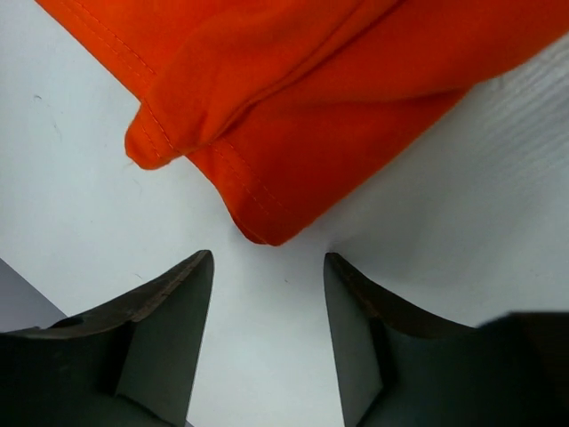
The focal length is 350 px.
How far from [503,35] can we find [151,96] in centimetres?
10.1

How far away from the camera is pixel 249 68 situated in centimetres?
9.7

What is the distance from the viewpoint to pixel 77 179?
0.636 feet

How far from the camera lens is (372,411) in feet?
0.252

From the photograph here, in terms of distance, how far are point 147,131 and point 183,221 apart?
68mm

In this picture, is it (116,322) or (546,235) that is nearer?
(116,322)

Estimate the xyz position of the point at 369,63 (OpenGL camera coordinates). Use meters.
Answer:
(0.023, 0.041, -0.090)

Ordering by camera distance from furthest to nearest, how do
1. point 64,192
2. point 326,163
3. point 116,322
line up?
1. point 64,192
2. point 326,163
3. point 116,322

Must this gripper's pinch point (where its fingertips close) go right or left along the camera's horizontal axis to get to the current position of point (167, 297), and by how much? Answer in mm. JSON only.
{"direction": "left", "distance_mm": 25}

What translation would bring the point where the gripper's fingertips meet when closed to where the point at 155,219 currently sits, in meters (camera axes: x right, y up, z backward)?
(-0.062, 0.017, -0.036)

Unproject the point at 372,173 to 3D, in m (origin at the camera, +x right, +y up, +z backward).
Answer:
(0.030, 0.015, -0.114)

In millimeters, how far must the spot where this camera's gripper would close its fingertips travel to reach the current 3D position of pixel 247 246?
21

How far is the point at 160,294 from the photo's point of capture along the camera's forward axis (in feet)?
0.310

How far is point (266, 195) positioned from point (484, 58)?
3.02 inches

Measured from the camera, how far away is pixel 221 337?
21.8cm

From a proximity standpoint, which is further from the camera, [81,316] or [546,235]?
[546,235]

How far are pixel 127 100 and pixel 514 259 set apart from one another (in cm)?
16.4

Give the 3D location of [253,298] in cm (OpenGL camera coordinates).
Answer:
(-1.4, -4.2, -18.6)

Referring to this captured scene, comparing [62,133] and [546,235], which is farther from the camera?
[62,133]

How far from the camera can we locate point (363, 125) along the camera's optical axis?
0.346 ft

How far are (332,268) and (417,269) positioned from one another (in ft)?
0.112

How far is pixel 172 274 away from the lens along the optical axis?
11.3 centimetres

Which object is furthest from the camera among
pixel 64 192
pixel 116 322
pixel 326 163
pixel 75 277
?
pixel 75 277

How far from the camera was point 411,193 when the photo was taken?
12.1cm

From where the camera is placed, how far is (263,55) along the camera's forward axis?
0.094 m

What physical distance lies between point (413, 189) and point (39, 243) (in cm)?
26.1

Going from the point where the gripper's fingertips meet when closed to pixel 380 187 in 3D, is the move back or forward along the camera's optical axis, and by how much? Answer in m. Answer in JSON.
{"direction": "back", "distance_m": 0.025}
